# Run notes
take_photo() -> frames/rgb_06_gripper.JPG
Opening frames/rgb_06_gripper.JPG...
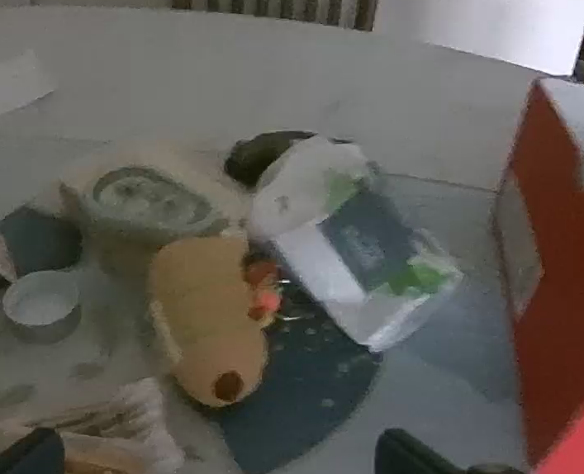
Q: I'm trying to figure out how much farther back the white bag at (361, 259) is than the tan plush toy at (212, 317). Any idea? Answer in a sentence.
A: The additional distance from the camera to the white bag at (361, 259), beyond the tan plush toy at (212, 317), is 55 mm.
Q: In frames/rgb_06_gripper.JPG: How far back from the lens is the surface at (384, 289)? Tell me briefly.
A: The surface at (384, 289) sits 306 mm from the camera.
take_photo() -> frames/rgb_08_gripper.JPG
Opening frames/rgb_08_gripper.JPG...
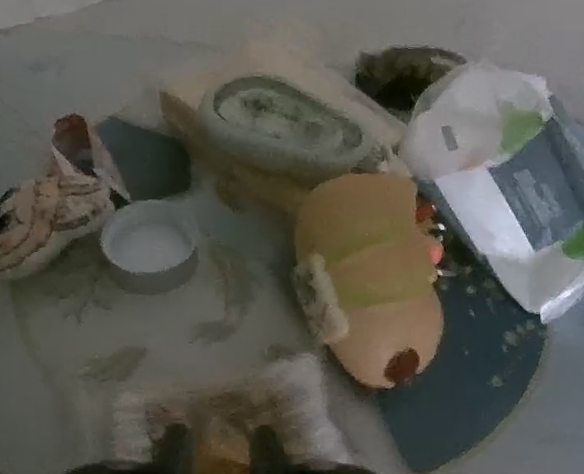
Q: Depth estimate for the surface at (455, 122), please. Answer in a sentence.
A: The estimated depth of the surface at (455, 122) from the camera is 263 mm.
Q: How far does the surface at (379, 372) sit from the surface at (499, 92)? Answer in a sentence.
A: A string stretched from the surface at (499, 92) to the surface at (379, 372) would measure 133 mm.
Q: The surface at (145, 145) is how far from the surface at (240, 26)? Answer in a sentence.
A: Going straight from the surface at (240, 26) to the surface at (145, 145) covers 136 mm.
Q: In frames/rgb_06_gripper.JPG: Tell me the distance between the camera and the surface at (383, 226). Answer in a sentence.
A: The range from the camera to the surface at (383, 226) is 302 mm.
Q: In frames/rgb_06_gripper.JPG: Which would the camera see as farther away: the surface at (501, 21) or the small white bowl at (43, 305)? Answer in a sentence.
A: Of the two, the surface at (501, 21) and the small white bowl at (43, 305), the farther is the surface at (501, 21).
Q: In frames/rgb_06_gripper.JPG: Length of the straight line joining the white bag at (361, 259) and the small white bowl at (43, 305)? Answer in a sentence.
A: Between the white bag at (361, 259) and the small white bowl at (43, 305), the distance is 165 mm.
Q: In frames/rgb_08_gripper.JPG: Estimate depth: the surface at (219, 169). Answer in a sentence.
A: The photo places the surface at (219, 169) at a depth of 293 mm.
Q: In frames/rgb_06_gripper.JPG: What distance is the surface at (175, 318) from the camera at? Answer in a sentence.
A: The range from the camera to the surface at (175, 318) is 256 mm.
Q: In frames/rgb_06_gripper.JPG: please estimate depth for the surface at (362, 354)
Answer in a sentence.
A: The surface at (362, 354) lies at roughly 308 mm from the camera.
